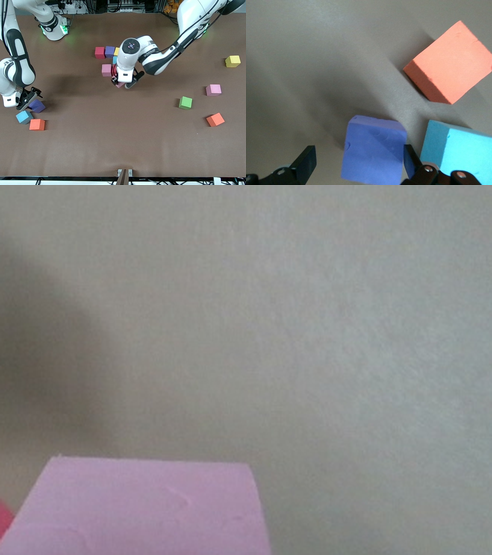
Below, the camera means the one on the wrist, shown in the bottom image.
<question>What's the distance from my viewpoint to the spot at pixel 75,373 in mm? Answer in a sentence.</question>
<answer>That's 280 mm.</answer>
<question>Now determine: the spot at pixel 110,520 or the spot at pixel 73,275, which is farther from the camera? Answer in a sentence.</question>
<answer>It's the spot at pixel 73,275.</answer>
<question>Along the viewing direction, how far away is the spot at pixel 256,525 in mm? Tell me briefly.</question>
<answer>Estimated at 140 mm.</answer>
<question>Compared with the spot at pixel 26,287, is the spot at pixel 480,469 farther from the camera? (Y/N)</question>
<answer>Y</answer>
